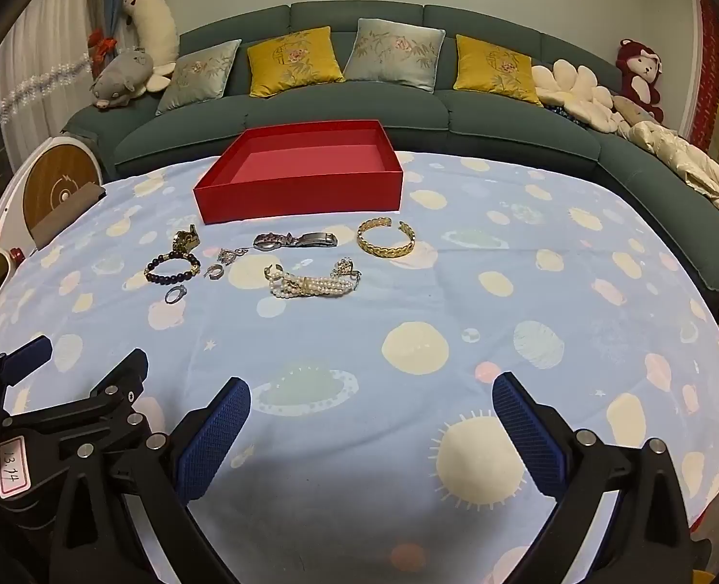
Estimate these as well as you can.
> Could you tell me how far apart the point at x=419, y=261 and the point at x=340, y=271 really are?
Roughly 7.4 cm
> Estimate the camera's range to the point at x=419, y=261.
Roughly 27.2 cm
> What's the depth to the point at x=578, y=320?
Roughly 21.7 cm
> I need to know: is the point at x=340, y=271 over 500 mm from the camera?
No
